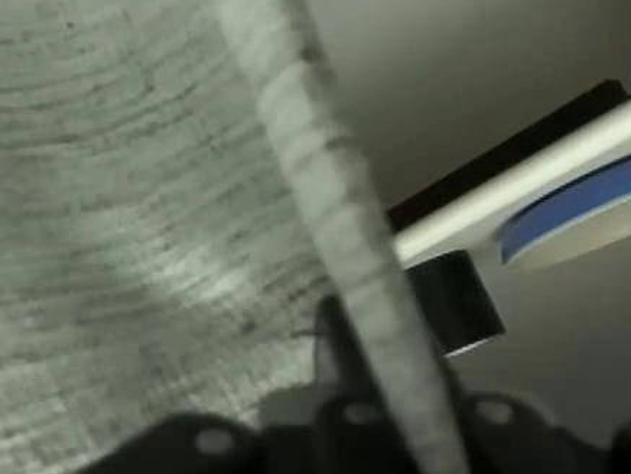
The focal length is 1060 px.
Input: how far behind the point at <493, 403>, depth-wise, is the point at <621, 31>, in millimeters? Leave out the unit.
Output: 1142
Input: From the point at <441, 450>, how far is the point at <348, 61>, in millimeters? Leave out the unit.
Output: 1448
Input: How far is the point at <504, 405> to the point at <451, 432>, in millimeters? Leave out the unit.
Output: 9
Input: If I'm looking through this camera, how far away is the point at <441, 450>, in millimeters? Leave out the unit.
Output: 126
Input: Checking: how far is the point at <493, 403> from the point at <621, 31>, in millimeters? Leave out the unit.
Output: 1215
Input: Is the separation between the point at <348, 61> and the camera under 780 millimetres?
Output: No.
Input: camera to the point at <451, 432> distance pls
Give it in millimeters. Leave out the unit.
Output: 128
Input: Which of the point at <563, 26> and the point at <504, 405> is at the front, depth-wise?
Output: point at <504, 405>
